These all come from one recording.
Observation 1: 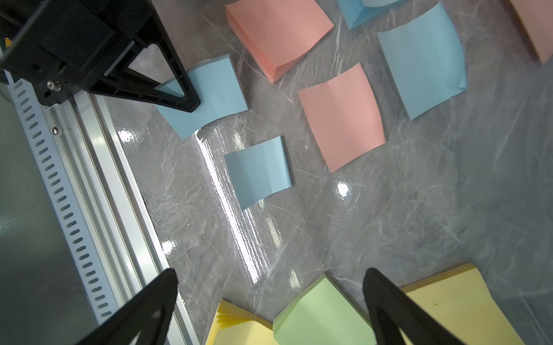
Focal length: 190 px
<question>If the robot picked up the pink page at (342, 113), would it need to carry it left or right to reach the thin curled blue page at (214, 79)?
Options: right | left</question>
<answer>left</answer>
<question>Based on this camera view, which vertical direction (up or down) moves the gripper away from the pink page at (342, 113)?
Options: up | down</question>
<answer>down</answer>
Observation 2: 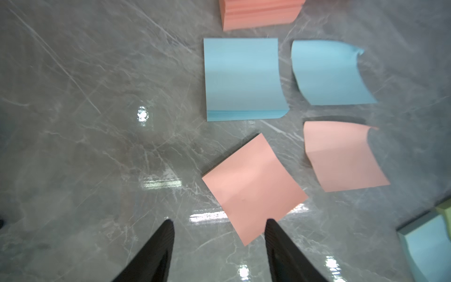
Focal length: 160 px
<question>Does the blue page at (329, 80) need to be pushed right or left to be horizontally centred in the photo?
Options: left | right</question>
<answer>left</answer>
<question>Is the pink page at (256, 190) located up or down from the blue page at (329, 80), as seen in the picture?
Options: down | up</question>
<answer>down</answer>
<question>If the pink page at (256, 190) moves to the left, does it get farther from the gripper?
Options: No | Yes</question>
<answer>No</answer>
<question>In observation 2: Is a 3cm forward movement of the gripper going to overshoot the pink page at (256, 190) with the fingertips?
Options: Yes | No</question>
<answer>No</answer>
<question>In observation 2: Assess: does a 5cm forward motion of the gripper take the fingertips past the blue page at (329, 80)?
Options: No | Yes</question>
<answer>No</answer>
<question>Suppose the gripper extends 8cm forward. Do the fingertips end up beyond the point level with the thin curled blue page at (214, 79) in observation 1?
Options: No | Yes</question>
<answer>No</answer>
